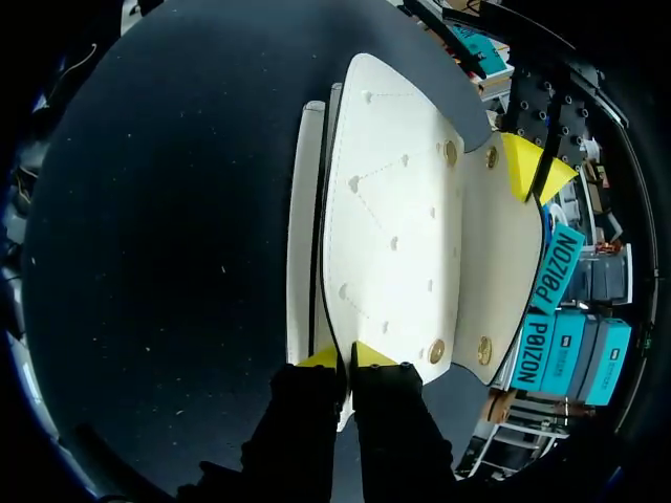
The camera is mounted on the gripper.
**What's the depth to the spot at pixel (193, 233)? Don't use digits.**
nine centimetres

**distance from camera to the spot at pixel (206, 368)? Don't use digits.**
nine centimetres

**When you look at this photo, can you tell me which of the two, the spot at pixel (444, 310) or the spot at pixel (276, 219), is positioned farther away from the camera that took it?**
the spot at pixel (444, 310)

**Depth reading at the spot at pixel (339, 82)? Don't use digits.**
fourteen centimetres

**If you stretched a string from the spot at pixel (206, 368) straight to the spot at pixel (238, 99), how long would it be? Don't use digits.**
sixteen centimetres

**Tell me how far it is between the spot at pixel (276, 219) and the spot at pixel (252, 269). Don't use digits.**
three centimetres

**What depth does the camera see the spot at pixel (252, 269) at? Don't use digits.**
eleven centimetres

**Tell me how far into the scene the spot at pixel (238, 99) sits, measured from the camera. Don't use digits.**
ten centimetres

